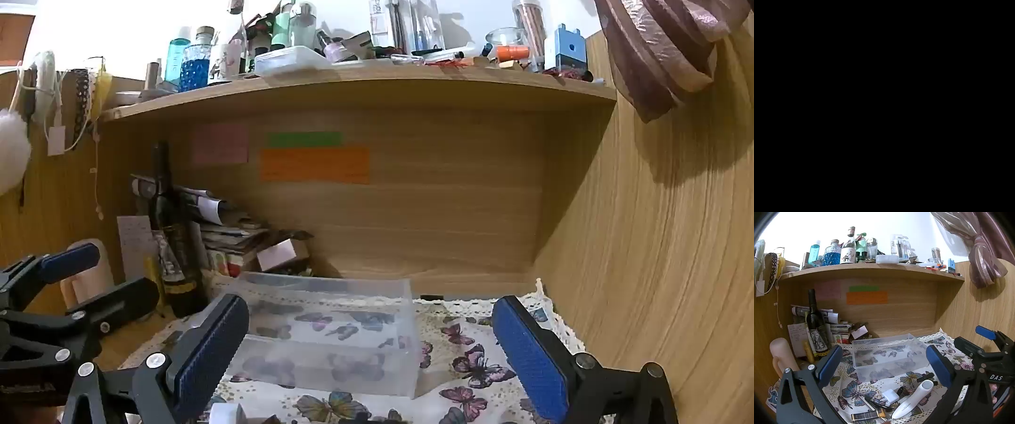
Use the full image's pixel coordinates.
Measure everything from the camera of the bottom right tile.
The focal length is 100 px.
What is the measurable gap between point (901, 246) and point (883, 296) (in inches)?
10.92

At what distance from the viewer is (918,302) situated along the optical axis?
54.6 cm

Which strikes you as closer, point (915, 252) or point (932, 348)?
point (932, 348)

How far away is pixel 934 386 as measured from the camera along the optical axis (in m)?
0.223

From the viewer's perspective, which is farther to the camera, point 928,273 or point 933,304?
point 933,304

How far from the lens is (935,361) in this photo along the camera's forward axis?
0.082 m

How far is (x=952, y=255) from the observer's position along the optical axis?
0.402 m

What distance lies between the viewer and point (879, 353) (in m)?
0.419

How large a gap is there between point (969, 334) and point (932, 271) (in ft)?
1.073

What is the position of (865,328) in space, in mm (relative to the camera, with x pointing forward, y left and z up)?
(446, 86, -50)

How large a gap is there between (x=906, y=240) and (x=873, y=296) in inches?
14.01

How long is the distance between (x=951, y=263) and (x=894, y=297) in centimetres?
35.6

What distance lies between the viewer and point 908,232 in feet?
1.434

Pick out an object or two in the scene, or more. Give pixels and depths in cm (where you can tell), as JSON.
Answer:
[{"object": "pink cup", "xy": [781, 355]}, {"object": "dark wine bottle", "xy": [816, 329], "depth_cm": 27.8}, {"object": "white plug adapter", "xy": [890, 396], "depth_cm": 18.1}, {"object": "black clip", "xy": [925, 377], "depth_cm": 26.9}, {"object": "butterfly cloth", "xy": [855, 391], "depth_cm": 22.0}, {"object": "clear plastic box", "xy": [888, 352]}]

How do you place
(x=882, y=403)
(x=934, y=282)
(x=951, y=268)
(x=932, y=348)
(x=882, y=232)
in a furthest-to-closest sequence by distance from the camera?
1. (x=934, y=282)
2. (x=882, y=232)
3. (x=951, y=268)
4. (x=882, y=403)
5. (x=932, y=348)

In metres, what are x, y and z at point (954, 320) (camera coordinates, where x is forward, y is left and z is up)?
(0.427, -0.362, -0.014)

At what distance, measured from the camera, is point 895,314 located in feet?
1.757

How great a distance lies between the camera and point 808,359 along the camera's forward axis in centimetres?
31.1
